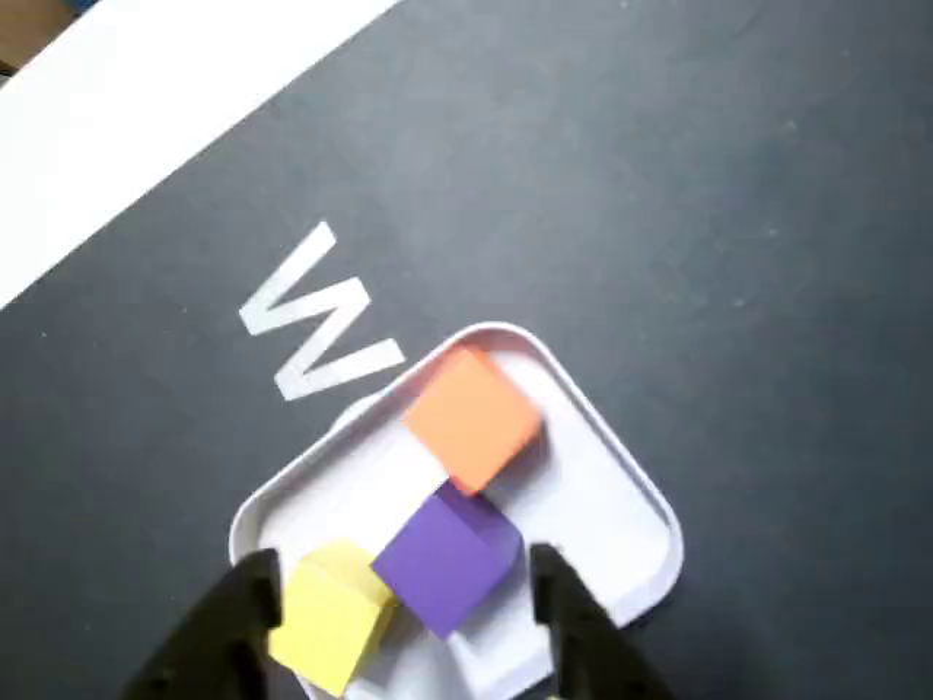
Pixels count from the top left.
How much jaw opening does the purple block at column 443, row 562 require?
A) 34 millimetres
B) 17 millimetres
A
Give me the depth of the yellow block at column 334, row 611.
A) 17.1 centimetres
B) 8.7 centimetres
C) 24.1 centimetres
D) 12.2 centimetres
D
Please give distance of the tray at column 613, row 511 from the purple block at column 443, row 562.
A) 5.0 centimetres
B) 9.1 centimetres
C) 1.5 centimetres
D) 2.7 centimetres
A
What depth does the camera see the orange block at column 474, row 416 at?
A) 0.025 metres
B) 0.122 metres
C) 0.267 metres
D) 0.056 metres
B
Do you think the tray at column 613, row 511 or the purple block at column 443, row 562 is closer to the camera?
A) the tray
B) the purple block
B
